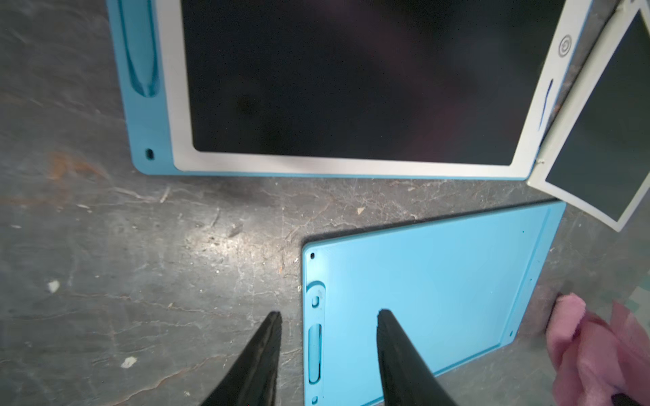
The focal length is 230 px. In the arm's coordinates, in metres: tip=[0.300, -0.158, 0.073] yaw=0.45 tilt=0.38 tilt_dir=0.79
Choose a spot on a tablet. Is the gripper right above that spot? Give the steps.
Tablet: pixel (326, 88)
Where the gripper would land: (293, 248)
Offset right in the image ≈ 0.022 m
Offset up in the image ≈ 0.091 m
Image right, in the arm's axes = (cos(yaw), sin(yaw)) = (cos(0.45), sin(0.45)) = (0.900, 0.435)
Image up, in the arm's axes = (-sin(yaw), cos(yaw)) = (-0.435, 0.900)
Move = offset right × image right + offset up × image up = 0.022 × (0.900, 0.435) + 0.091 × (-0.435, 0.900) = (-0.020, 0.091) m
Target = tip + move = (0.300, -0.158) + (-0.020, 0.091) = (0.280, -0.067) m
Length of the move = √((-0.020)² + 0.091²) = 0.093 m
Lined up (within 0.02 m)? 0.093 ≥ 0.02, so no
